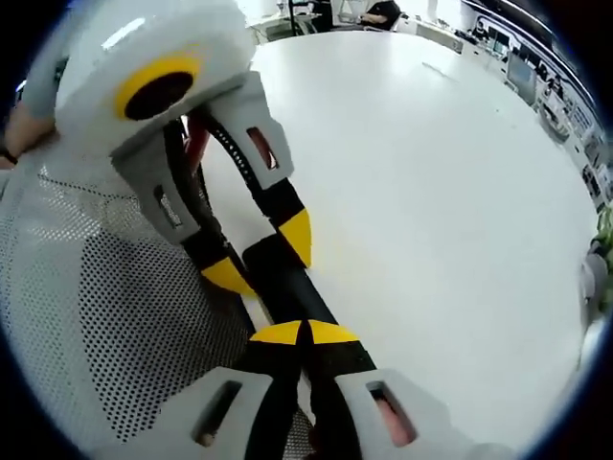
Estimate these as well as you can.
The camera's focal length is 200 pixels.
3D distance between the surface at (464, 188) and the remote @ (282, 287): 22.0 centimetres
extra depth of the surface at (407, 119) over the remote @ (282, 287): 7.7 centimetres
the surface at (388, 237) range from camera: 16.4 centimetres
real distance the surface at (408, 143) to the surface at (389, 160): 4.6 centimetres
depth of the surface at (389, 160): 19.8 centimetres
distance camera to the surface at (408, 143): 20.7 centimetres
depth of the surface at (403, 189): 18.2 centimetres
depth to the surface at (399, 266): 15.2 centimetres
